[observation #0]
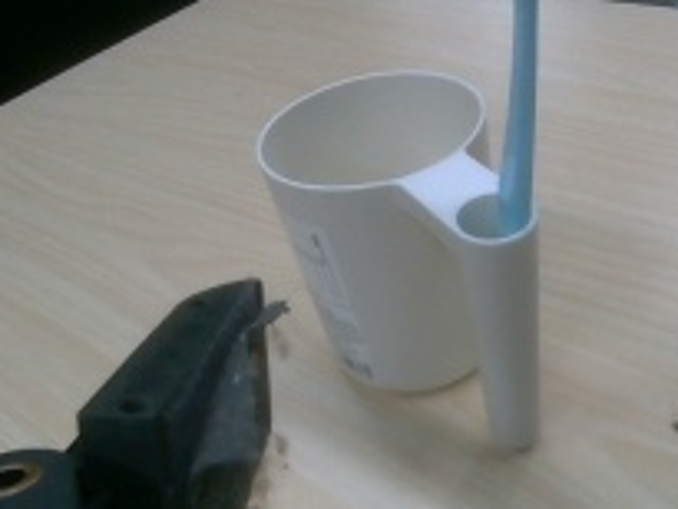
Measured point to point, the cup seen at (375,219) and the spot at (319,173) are sixty millimetres apart.
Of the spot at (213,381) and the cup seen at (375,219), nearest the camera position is the spot at (213,381).
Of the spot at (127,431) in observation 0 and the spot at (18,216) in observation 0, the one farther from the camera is the spot at (18,216) in observation 0.
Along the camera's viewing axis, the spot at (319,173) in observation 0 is two hundred sixty-six millimetres out.
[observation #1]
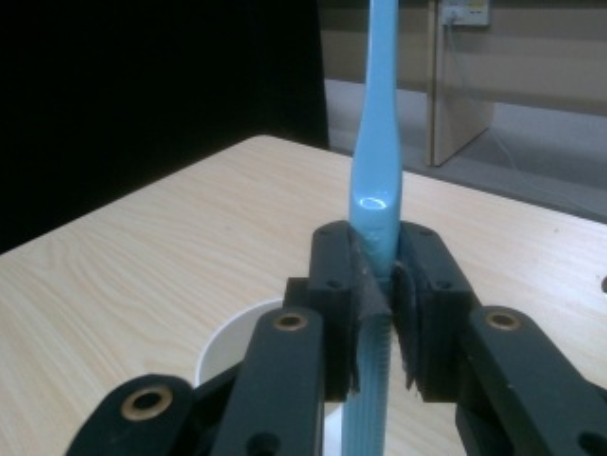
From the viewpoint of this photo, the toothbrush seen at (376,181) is eighty-nine millimetres away.
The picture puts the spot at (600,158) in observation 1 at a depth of one thousand six hundred twenty millimetres.
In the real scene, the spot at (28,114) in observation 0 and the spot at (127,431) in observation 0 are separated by five hundred forty-five millimetres, point to point.
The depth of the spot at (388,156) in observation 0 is two hundred seventy-two millimetres.
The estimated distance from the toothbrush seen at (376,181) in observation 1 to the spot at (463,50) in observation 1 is one thousand six hundred thirty-one millimetres.
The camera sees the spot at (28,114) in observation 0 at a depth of five hundred fifty-nine millimetres.
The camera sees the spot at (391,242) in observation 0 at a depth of two hundred seventeen millimetres.
